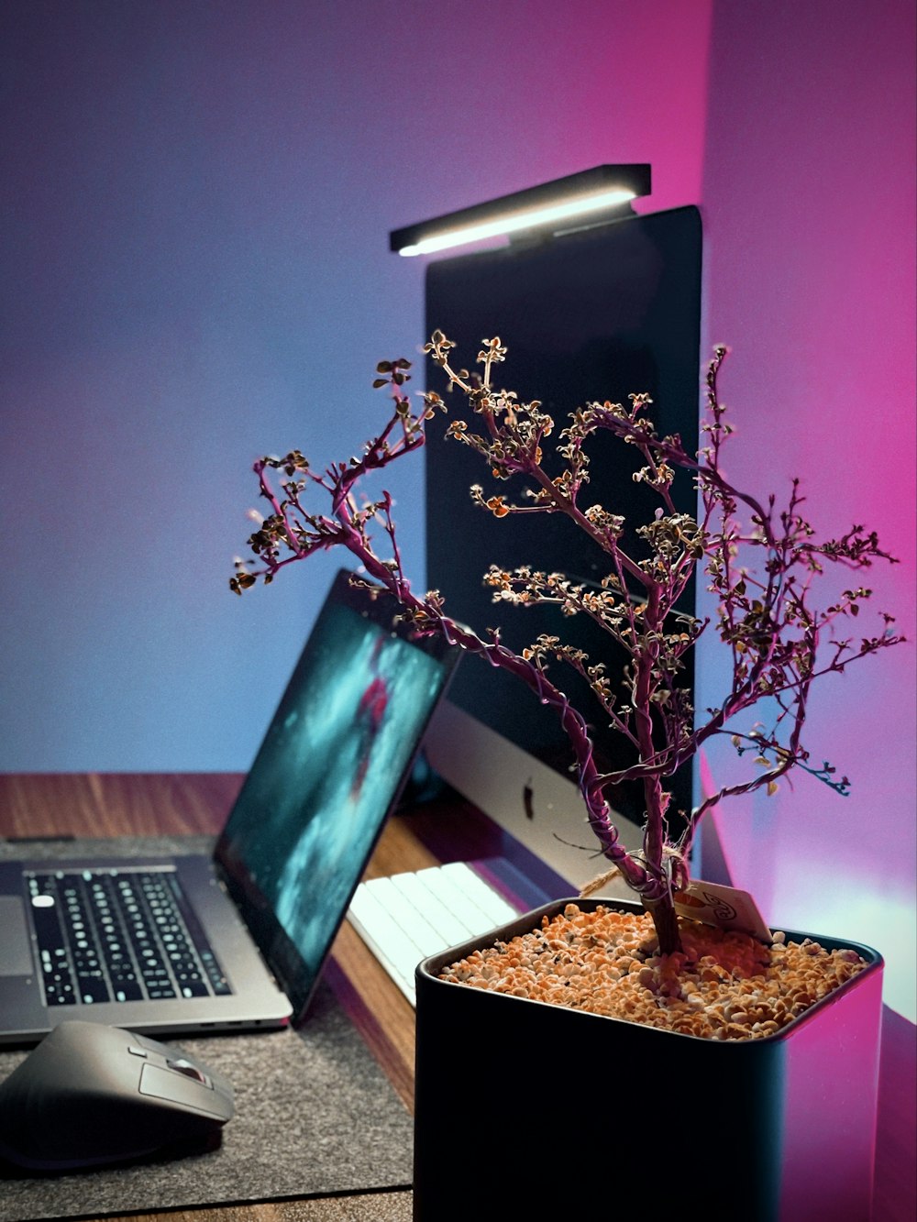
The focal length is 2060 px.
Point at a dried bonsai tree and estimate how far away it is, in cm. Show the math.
Pixel: (626, 595)
Edges: (264, 458), (846, 781)
Size in pixels = sqrt((846 - 264)**2 + (781 - 458)**2) = 666 px
Physical size ~ 27.3 cm
Depth = focal length * physical size / size in pixels = 2060 * 27.3 / 666 = 84.4 cm
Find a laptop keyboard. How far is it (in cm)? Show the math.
Pixel: (120, 939)
Edges: (32, 912), (220, 968)
Size in pixels = sqrt((220 - 32)**2 + (968 - 912)**2) = 196 px
Physical size ~ 11.3 cm
Depth = focal length * physical size / size in pixels = 2060 * 11.3 / 196 = 118.8 cm
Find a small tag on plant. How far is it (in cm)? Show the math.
Pixel: (722, 908)
Edges: (677, 891), (772, 935)
Size in pixels = sqrt((772 - 677)**2 + (935 - 891)**2) = 105 px
Physical size ~ 4.4 cm
Depth = focal length * physical size / size in pixels = 2060 * 4.4 / 105 = 86.3 cm
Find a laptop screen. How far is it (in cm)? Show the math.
Pixel: (326, 776)
Edges: (279, 982), (389, 597)
Size in pixels = sqrt((389 - 279)**2 + (982 - 597)**2) = 400 px
Physical size ~ 23.6 cm
Depth = focal length * physical size / size in pixels = 2060 * 23.6 / 400 = 121.5 cm
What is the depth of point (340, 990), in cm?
114.7
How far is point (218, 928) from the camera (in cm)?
121.8
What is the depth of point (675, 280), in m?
1.009
